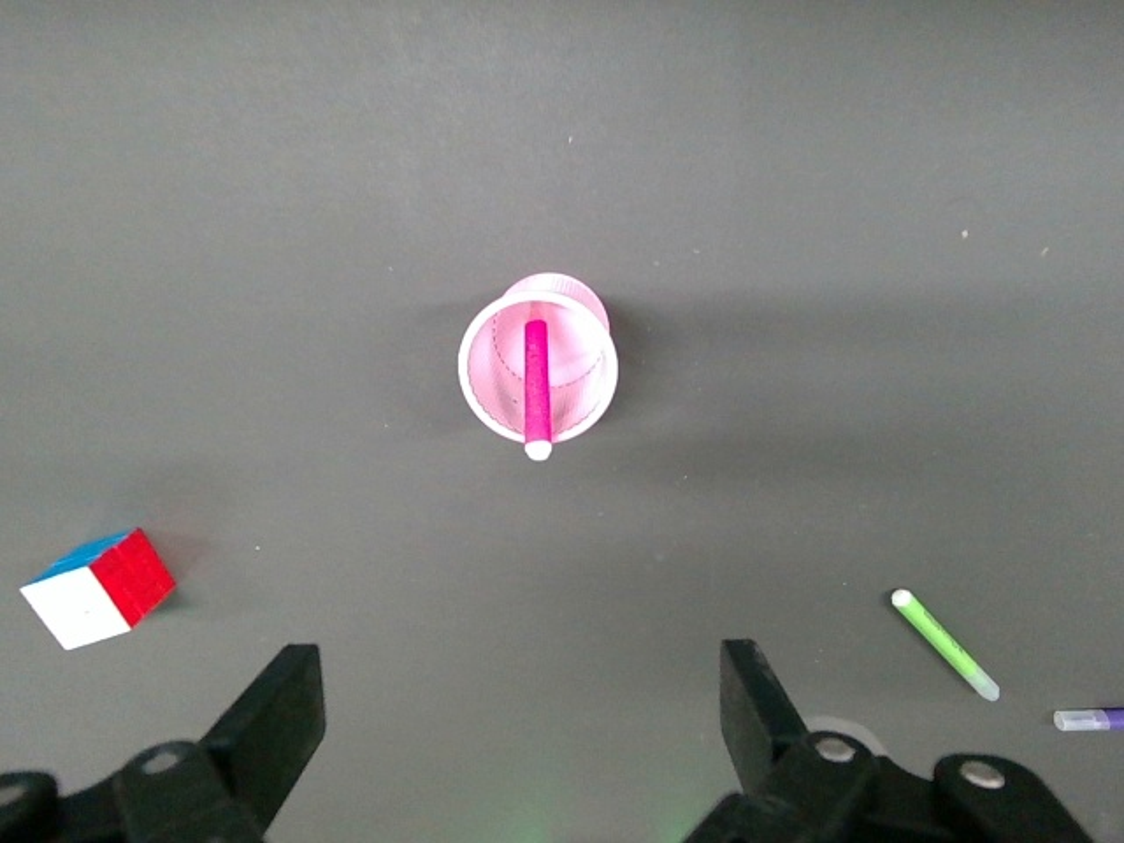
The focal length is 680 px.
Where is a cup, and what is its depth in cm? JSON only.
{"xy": [580, 369], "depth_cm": 48.0}
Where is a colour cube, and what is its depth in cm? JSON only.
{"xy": [99, 589], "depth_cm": 49.9}
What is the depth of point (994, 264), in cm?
44.9
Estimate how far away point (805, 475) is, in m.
0.507
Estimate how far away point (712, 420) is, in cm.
49.5
